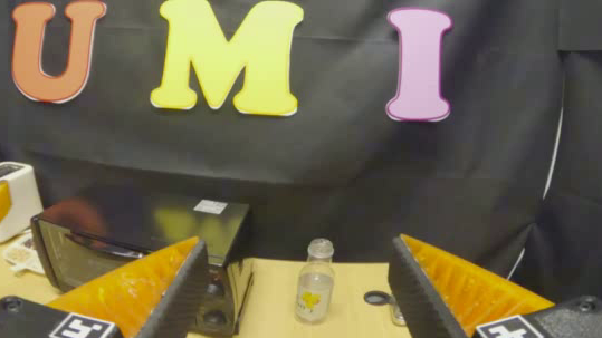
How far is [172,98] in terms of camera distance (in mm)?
783

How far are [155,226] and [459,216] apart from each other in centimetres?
72.5

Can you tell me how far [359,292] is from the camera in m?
0.657

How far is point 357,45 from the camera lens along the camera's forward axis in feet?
2.490

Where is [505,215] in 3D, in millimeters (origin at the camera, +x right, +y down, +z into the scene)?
(557, 171, 870)

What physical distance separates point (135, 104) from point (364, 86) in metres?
0.541

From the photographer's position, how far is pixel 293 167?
0.830 metres

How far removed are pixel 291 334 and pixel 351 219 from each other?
39.9 centimetres

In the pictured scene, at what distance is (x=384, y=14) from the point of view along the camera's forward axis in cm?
74.1

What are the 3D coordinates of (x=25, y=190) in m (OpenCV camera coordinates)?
(-0.670, 0.100, 0.690)

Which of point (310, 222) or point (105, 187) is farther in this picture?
point (310, 222)

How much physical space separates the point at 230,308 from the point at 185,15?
2.305ft

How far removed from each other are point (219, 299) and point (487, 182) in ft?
2.358

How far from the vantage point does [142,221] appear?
0.524 meters

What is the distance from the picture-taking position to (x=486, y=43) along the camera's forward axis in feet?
2.473

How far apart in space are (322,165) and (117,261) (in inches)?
20.18

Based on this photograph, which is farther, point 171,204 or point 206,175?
point 206,175

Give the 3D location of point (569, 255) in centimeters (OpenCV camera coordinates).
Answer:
(68.4, 29.4, 71.4)

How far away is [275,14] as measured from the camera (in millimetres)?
745

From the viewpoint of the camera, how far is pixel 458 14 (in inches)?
28.32

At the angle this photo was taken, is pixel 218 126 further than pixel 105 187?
Yes
